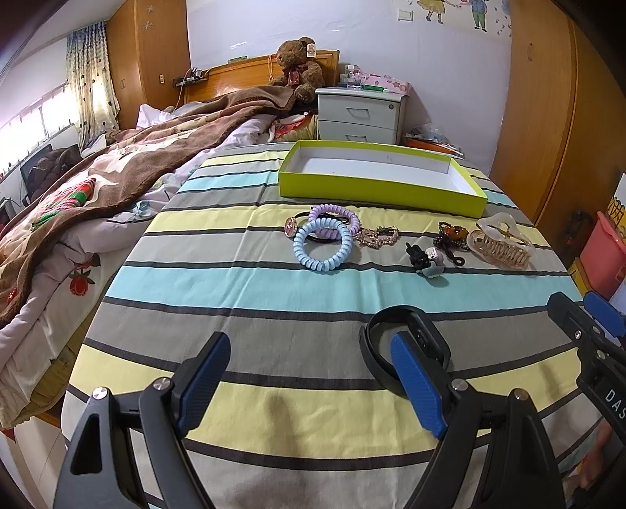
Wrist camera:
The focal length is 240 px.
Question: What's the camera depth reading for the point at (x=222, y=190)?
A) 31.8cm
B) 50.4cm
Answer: A

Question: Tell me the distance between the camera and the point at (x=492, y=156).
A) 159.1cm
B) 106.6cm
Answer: B

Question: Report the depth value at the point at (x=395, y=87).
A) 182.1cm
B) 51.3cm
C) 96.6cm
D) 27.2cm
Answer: C

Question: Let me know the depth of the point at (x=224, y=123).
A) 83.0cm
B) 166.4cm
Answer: A

